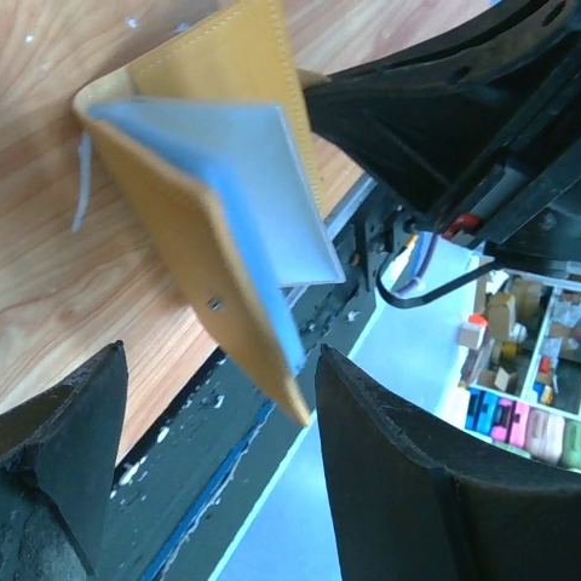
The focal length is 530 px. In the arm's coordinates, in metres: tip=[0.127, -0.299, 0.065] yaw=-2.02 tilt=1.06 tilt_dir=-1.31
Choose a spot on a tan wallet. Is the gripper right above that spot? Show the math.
Tan wallet: pixel (226, 61)
Where the gripper would land: (86, 315)
Gap right in the image: about 0.046 m
Gap up in the image: about 0.085 m
Image right, in the arm's axes = (cos(yaw), sin(yaw)) = (cos(-2.02), sin(-2.02)) = (-0.434, -0.901)
Image up, in the arm's axes = (-sin(yaw), cos(yaw)) = (0.901, -0.434)
Move = gap right * image right + gap up * image up = 0.046 * (-0.434, -0.901) + 0.085 * (0.901, -0.434) = (0.057, -0.078) m
New position = tip + move = (0.127, -0.299) + (0.057, -0.078) = (0.184, -0.377) m
Distance to move = sqrt(0.057^2 + (-0.078)^2) = 0.097 m
Lined up (within 0.02 m)? 0.097 >= 0.02, so no
